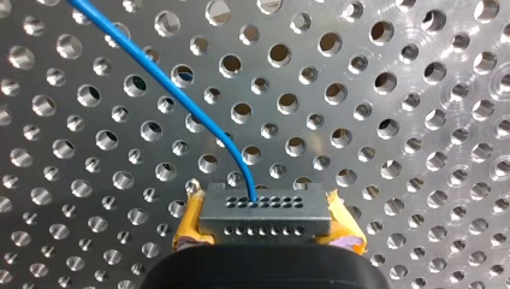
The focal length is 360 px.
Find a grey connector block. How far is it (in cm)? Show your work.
Pixel: (288, 218)
Edges: (201, 213), (328, 213)
Size in pixels = 328 - 201 = 127 px
Real size ≈ 3.9 cm
Depth = focal length * real size / size in pixels = 360 * 3.9 / 127 = 11.1 cm
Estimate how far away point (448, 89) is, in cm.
15.1
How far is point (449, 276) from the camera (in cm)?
19.1
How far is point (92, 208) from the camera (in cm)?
17.3
